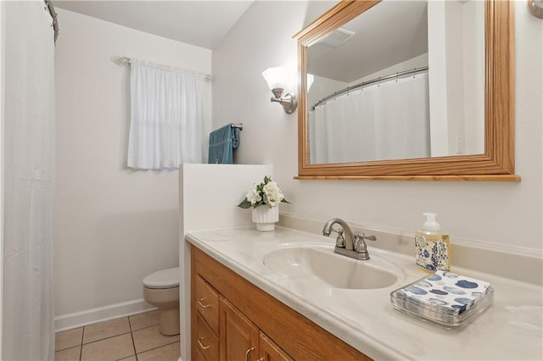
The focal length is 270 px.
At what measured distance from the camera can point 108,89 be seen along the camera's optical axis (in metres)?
2.22

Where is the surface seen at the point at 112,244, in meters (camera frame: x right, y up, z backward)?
(-1.31, -0.53, -2.22)

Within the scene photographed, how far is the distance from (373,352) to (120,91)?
2533mm

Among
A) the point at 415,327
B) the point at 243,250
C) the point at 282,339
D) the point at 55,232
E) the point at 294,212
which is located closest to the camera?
the point at 415,327

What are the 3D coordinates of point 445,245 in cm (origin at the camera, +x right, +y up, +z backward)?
(51, -19, -79)

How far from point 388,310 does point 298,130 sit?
43.4 inches

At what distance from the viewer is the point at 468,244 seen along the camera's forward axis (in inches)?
32.1

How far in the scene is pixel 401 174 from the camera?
1006 mm

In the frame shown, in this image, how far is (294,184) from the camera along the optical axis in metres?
1.56

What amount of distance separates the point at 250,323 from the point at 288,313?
0.23 metres

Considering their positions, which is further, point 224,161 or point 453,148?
point 224,161

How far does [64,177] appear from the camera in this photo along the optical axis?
2.06 meters

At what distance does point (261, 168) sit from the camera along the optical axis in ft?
5.63

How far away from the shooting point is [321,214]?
4.50 feet

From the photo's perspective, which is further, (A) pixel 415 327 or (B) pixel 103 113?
(B) pixel 103 113

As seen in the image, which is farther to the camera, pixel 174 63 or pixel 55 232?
pixel 174 63

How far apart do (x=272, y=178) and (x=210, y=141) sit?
3.22 ft

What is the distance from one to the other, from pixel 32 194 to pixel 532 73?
1.79m

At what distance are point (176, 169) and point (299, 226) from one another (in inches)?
57.2

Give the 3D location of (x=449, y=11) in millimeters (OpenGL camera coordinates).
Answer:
(591, 562, -896)

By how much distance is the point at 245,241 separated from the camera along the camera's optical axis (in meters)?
1.25

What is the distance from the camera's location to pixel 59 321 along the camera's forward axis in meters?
2.01

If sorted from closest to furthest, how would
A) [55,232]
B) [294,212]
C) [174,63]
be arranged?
[294,212], [55,232], [174,63]
